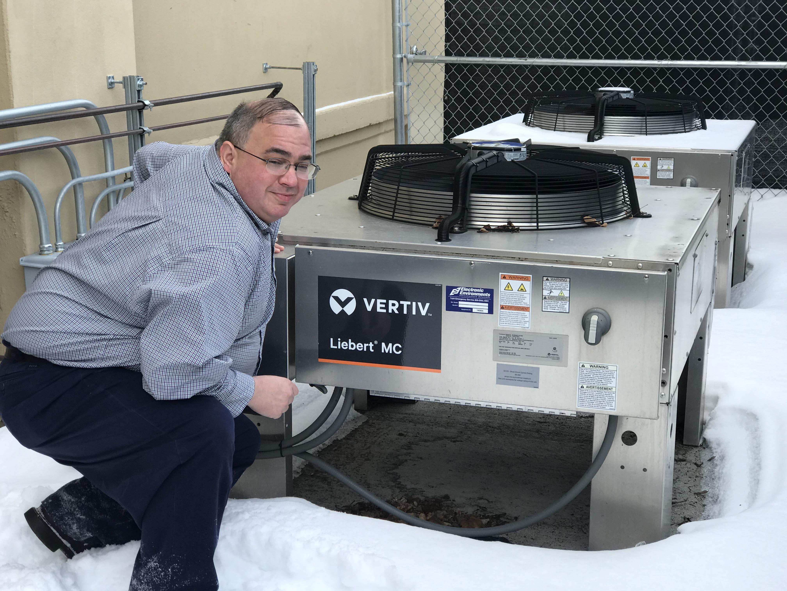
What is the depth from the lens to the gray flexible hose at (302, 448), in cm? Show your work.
Edge pixels: (260, 459), (351, 388)
Actual size across the view ≈ 32.5 cm
Apparent size = √((351 − 260)² + (459 − 388)²) = 115 px
Focal length ≈ 850 px
Distance from the camera = focal length × actual size ÷ apparent size = 850 × 32.5 ÷ 115 = 240.2 cm
